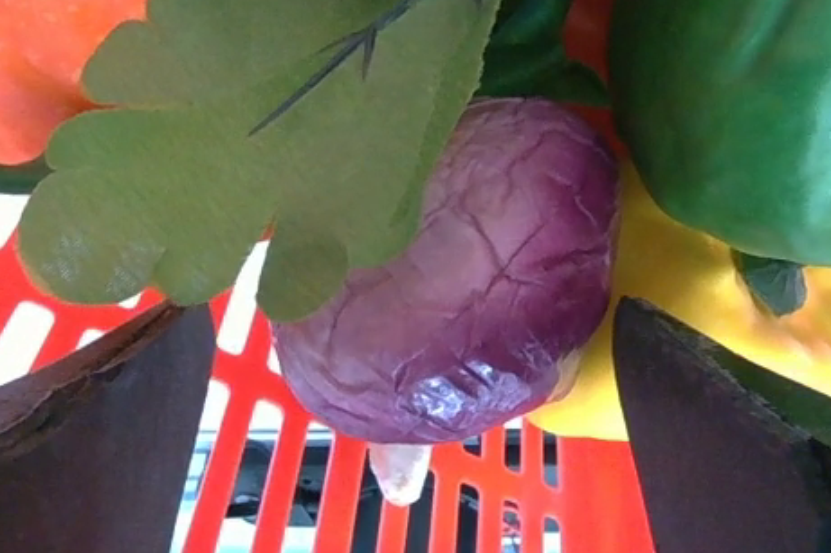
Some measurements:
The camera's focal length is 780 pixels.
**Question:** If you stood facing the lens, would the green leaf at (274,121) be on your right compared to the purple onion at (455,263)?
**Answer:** Yes.

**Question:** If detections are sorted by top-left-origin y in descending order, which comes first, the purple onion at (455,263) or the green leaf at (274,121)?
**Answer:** The purple onion.

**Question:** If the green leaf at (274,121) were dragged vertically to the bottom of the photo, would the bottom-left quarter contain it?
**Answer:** Yes.

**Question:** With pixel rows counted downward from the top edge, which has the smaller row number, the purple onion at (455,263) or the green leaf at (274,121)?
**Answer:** The green leaf.

